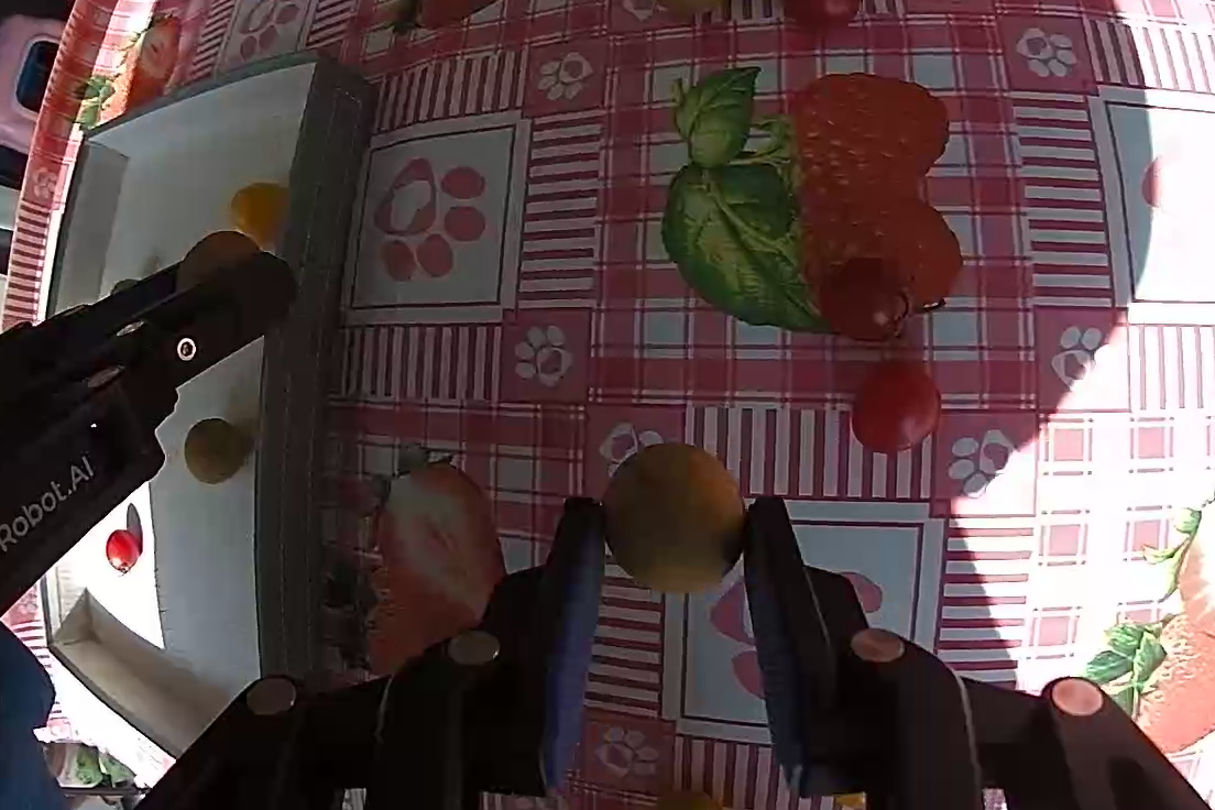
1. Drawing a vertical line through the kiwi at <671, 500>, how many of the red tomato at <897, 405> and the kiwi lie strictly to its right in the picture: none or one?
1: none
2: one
2
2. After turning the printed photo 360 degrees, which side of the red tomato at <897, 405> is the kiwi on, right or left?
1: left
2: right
1
